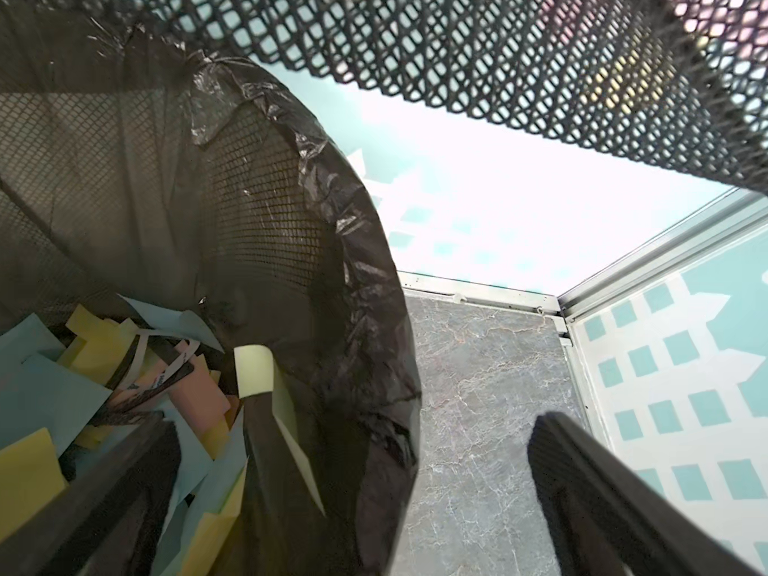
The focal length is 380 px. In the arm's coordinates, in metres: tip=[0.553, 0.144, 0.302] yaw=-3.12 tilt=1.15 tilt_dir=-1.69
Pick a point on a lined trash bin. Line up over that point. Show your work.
Lined trash bin: pixel (382, 254)
Going straight down, the gripper lands at: (247, 520)
Gap right in the picture: about 0.006 m
Gap up in the picture: about 0.051 m
Picture right, in the arm's axes = (cos(yaw), sin(yaw)) = (cos(-3.12), sin(-3.12)) = (-1.000, -0.022)
Picture up, in the arm's axes = (-sin(yaw), cos(yaw)) = (0.022, -1.000)
Move = gap right * picture right + gap up * picture up = 0.006 * (-1.000, -0.022) + 0.051 * (0.022, -1.000) = (-0.005, -0.051) m
New position = tip + move = (0.553, 0.144) + (-0.005, -0.051) = (0.548, 0.093) m
Length of the move = sqrt((-0.005)^2 + (-0.051)^2) = 0.051 m
Lined up to begin with (within 0.02 m)? 0.051 >= 0.02, so no
